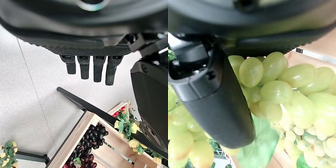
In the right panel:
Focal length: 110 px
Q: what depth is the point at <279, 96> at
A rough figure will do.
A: 8 centimeters
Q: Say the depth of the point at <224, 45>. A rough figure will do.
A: 6 centimeters
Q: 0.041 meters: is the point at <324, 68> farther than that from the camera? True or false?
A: True
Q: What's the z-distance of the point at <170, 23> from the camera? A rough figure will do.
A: 5 centimeters
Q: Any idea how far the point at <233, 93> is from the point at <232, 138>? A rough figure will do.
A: 3 centimeters
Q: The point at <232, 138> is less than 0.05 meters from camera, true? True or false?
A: False
